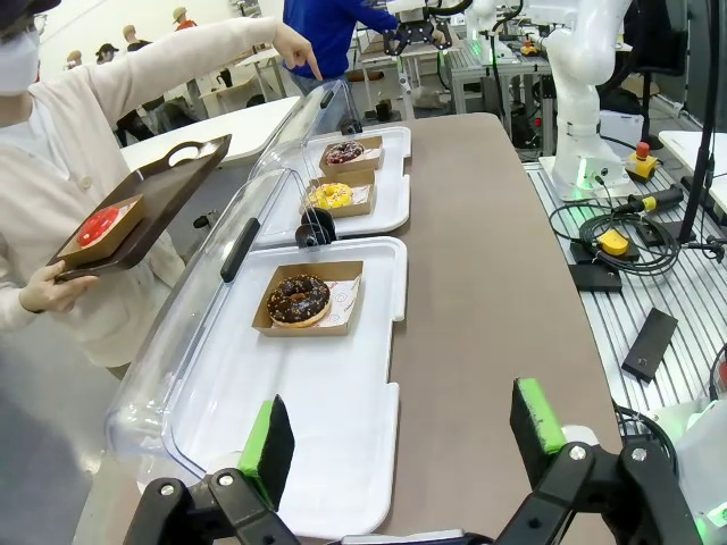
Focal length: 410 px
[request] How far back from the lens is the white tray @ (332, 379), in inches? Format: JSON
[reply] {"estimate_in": 20}
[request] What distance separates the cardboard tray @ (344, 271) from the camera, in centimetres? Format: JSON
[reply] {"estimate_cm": 62}
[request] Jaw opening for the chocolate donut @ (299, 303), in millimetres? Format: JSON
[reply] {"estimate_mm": 90}
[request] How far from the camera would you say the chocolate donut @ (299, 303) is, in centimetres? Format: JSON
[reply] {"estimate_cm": 57}
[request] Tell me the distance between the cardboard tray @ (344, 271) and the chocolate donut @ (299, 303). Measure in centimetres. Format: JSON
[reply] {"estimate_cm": 9}
